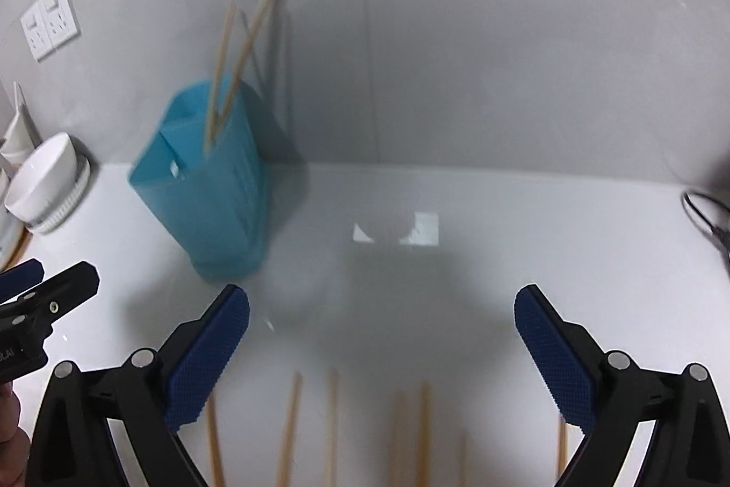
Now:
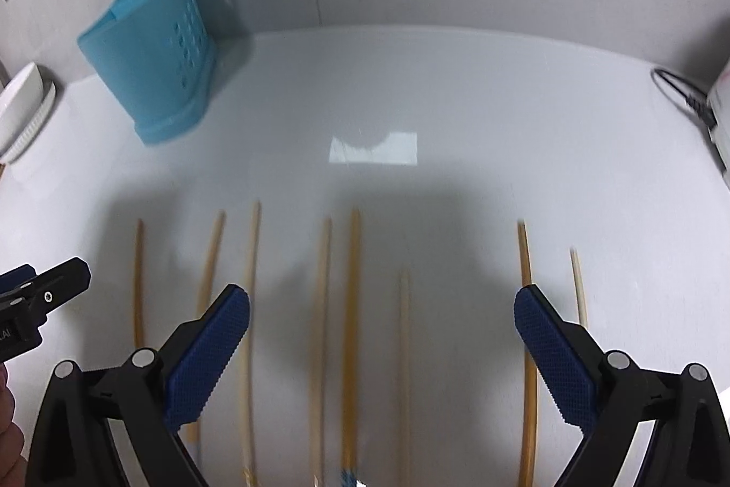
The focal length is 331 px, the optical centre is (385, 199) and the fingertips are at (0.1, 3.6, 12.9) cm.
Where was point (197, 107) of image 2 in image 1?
[257, 254]
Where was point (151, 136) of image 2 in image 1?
[209, 276]
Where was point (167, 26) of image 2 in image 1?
[229, 174]
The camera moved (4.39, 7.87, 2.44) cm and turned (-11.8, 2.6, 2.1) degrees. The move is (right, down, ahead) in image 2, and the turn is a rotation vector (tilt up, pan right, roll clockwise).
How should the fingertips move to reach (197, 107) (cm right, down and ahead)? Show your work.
Match in image 1: (257, 254)
Lens distortion: too large to triangulate
Depth by eye ≈ 26.4 cm
Right of the camera ≈ -17.5 cm
Down from the camera ≈ -8.5 cm
From the fingertips = (right, down, depth) − fingertips = (-17.5, -8.5, 26.4) − (0.1, 3.6, 12.9) = (-17.6, -12.1, 13.5) cm
Between the fingers? no
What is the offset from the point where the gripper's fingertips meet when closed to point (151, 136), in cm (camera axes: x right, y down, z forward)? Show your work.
Match in image 1: (209, 276)
Lens distortion: too large to triangulate
Depth by eye ≈ 24.9 cm
Right of the camera ≈ -21.9 cm
Down from the camera ≈ -5.9 cm
From the fingertips = (right, down, depth) − fingertips = (-21.9, -5.9, 24.9) − (0.1, 3.6, 12.9) = (-22.0, -9.5, 12.0) cm
Between the fingers? no
